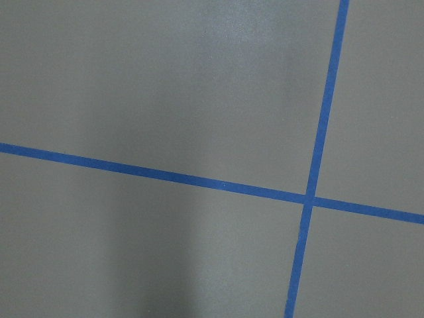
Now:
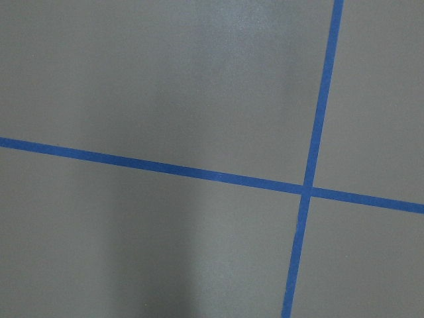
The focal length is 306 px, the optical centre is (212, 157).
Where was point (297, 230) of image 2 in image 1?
[299, 239]
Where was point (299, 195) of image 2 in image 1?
[302, 205]
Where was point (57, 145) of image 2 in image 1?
[64, 152]
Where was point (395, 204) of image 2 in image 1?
[396, 214]
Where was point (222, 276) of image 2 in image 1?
[224, 284]
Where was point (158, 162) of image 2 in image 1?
[163, 170]
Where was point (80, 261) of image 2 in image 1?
[84, 267]
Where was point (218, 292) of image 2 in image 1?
[221, 299]
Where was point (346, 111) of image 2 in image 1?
[349, 122]
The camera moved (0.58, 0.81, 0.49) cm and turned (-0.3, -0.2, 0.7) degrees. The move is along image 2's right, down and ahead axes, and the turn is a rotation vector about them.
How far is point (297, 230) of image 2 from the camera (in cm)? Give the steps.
In image 1: (299, 239)
Lens distortion: small
Corrected for the turn = (299, 239) rotated by (0.3, 0.2, -0.7) degrees = (301, 236)
Shift in y = 236 - 230 = 6 px, too small to triangulate
Depth ≈ 33.4 cm
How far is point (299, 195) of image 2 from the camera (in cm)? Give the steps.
In image 1: (302, 205)
Lens distortion: small
Corrected for the turn = (302, 205) rotated by (0.3, 0.2, -0.7) degrees = (304, 202)
Shift in y = 202 - 195 = 7 px, too small to triangulate
Depth ≈ 33.2 cm
